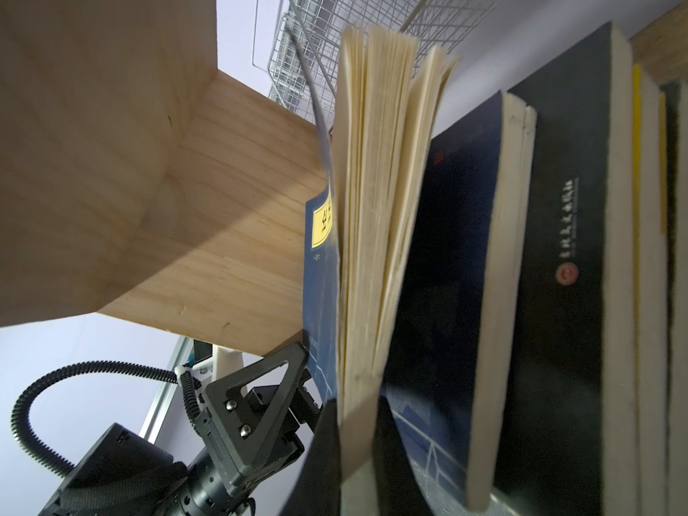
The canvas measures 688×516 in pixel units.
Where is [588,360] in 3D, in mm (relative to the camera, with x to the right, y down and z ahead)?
(64, 25, 74)

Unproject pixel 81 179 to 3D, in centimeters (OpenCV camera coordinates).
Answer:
(-11.6, -3.3, 13.1)

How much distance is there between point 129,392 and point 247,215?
1.685 ft

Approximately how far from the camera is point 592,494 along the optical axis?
0.068 metres

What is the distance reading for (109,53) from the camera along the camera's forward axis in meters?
0.117

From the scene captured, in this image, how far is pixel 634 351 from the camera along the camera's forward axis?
0.075 m

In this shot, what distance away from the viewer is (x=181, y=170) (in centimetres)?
22.9

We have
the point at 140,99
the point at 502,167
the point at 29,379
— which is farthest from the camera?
the point at 29,379

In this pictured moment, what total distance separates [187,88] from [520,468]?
10.28 inches

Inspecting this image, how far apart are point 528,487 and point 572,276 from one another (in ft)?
0.186

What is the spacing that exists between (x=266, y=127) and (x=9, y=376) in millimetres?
612

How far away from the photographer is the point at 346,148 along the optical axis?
0.250 feet

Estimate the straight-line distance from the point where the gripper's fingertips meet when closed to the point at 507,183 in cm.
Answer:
9.1

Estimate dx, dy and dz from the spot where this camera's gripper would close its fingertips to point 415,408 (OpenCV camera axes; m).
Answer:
(0.025, 0.007, 0.017)

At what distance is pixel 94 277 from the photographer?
0.180 meters

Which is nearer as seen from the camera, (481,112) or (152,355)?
(481,112)

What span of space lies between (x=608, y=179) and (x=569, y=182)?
10mm

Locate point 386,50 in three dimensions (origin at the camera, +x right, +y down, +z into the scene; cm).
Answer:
(1.1, -5.0, 7.2)

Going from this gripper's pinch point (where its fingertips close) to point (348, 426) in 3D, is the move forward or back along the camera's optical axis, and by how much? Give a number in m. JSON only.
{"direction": "back", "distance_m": 0.019}

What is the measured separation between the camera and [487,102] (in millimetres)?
114

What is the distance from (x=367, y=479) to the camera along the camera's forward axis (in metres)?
0.077

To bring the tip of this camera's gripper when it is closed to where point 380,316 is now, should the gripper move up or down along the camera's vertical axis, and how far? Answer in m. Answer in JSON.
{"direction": "up", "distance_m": 0.033}

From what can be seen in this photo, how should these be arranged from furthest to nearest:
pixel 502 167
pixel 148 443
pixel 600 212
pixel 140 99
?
pixel 148 443, pixel 140 99, pixel 502 167, pixel 600 212

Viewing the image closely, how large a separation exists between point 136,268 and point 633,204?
270 millimetres

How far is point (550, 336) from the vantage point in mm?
83

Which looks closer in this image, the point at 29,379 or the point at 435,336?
the point at 435,336

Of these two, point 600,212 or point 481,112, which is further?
point 481,112
